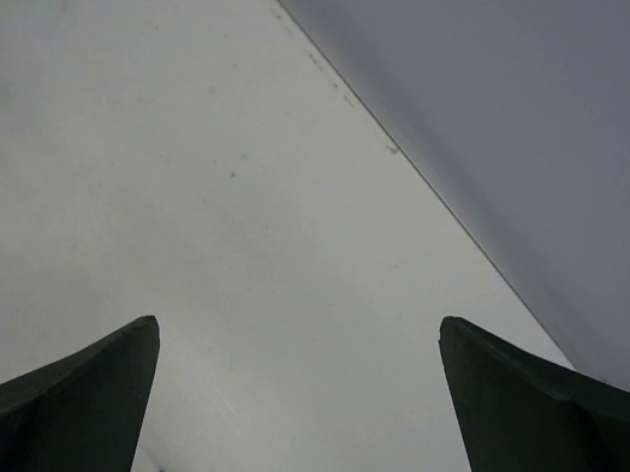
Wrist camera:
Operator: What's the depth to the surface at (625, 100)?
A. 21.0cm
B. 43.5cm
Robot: B
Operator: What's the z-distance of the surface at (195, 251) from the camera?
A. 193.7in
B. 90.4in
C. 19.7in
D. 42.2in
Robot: C
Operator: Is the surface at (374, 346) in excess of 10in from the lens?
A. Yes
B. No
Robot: A
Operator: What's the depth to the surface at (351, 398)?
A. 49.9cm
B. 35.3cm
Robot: A
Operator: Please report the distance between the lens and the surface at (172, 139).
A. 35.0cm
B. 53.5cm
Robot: B
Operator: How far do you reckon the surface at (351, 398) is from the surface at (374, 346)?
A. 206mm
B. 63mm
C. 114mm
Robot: B
